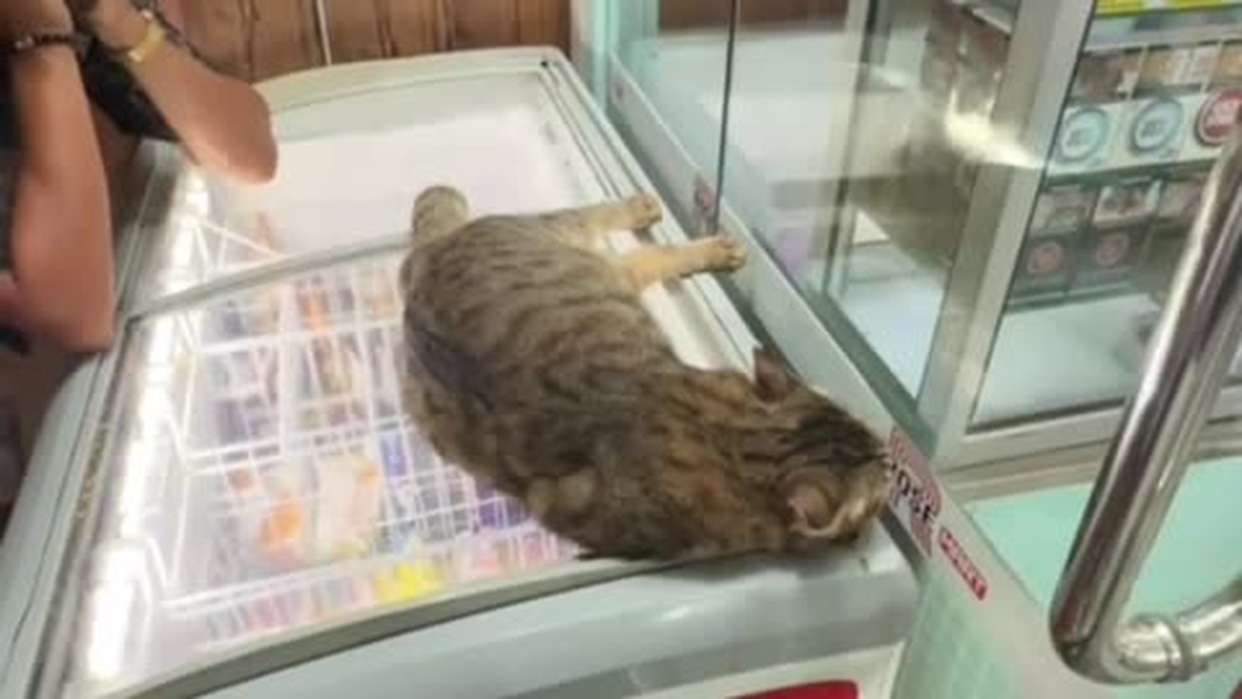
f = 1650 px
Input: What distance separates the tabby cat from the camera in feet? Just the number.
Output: 4.9
